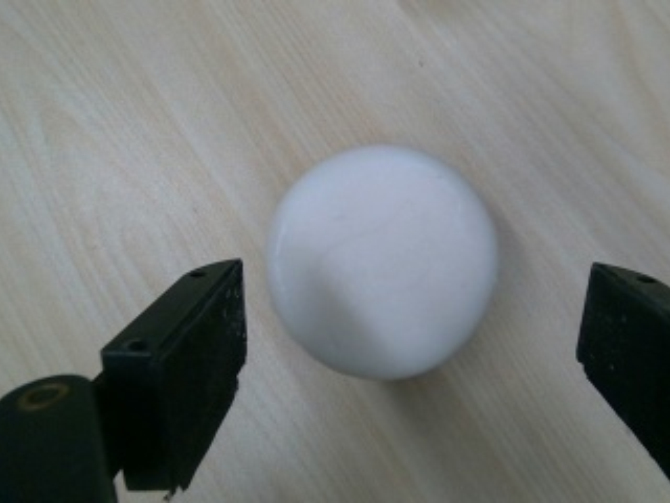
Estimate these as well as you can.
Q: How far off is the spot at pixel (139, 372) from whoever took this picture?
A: ~0.07 m
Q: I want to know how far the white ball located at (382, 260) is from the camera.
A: ~0.12 m
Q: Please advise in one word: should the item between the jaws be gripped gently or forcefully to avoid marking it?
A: Gently
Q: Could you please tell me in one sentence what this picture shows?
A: A smooth, round white object sits on a light wood-grain surface between two black gripper jaws.
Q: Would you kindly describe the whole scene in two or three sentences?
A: The camera looks down at a pale surface with a wood-grain pattern. A smooth, round white object with a flattish top rests near the middle. Black gripper jaws reach in from the left and right sides.
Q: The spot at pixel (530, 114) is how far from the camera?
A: ~0.15 m
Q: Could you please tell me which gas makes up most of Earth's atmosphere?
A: Nitrogen gas
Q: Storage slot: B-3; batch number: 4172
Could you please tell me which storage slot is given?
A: The storage slot is B-3.
